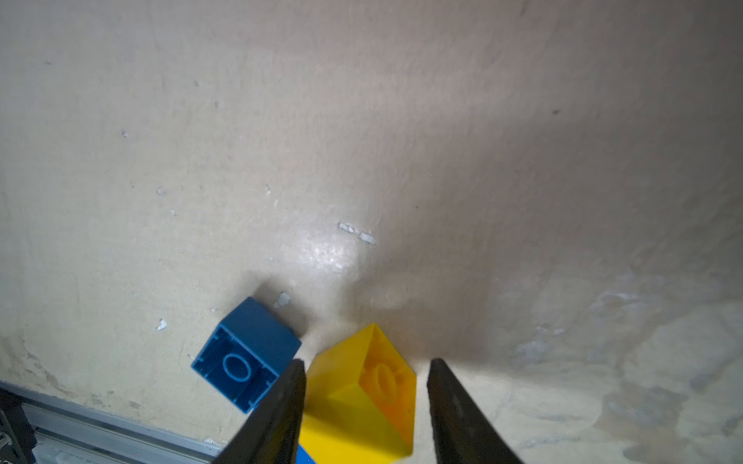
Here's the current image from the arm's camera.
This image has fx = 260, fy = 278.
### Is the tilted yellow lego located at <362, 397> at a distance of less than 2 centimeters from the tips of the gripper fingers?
yes

